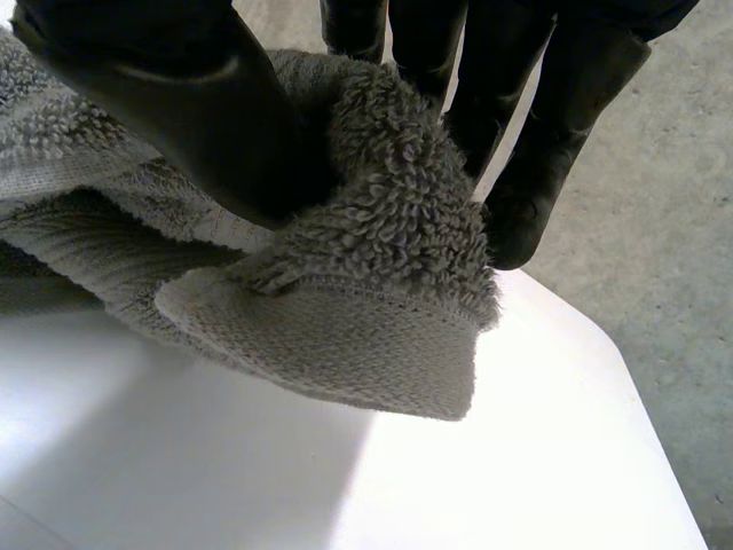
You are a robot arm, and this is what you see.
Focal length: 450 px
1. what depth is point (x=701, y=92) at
Roughly 49.3 centimeters from the viewpoint.
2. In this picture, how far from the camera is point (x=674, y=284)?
The depth is 57.7 centimeters.
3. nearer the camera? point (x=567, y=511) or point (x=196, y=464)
Point (x=196, y=464) is closer to the camera.
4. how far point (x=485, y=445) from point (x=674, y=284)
It's about 43.7 centimeters.
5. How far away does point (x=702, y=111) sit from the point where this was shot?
Looks like 50.0 centimeters.
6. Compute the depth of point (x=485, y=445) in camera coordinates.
Depth: 29.7 centimeters.
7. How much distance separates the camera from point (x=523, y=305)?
Its depth is about 52.6 centimeters.
